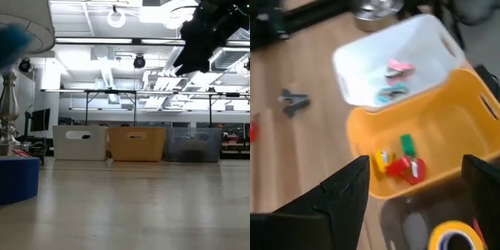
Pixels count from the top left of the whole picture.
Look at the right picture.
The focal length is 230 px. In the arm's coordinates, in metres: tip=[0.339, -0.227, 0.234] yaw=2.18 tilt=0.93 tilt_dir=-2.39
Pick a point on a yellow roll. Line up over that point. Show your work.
Yellow roll: at (456, 239)
Where the gripper would land: (437, 228)
Error right in the image ≈ 0.023 m
Error up in the image ≈ -0.016 m
Image right, in the arm's axes = (cos(yaw), sin(yaw)) = (cos(2.18), sin(2.18)) = (-0.572, 0.820)
Image up, in the arm's axes = (-sin(yaw), cos(yaw)) = (-0.820, -0.572)
Move = error right · image right + error up · image up = 0.023 · (-0.572, 0.820) + (-0.016) · (-0.820, -0.572) = (0.000, 0.028) m
Goal = tip + move = (0.339, -0.227) + (0.000, 0.028) = (0.339, -0.199) m
Length of the move = √(0.000² + 0.028²) = 0.028 m
Lined up to begin with (within 0.02 m)? 0.028 ≥ 0.02, so no
